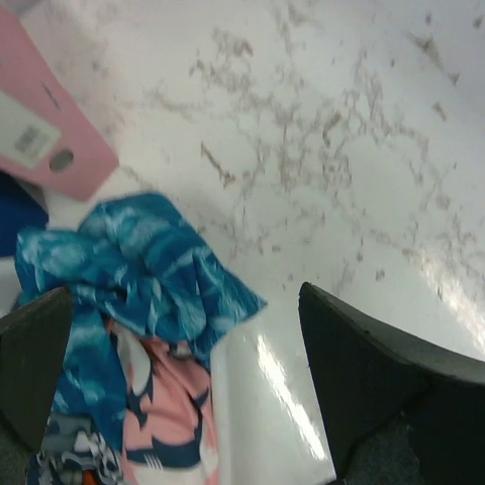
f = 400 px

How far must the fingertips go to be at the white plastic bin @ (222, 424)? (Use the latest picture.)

~20.5 cm

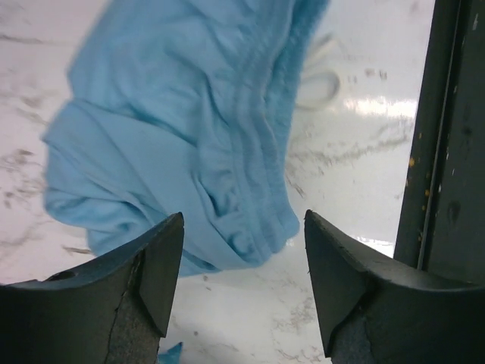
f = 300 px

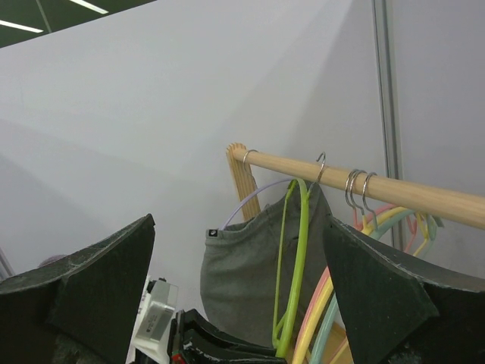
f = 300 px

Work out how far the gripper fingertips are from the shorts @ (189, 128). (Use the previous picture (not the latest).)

~17.5 cm

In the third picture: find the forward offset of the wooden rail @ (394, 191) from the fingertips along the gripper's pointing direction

~11.1 cm

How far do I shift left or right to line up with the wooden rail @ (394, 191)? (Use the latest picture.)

right by 16.3 cm

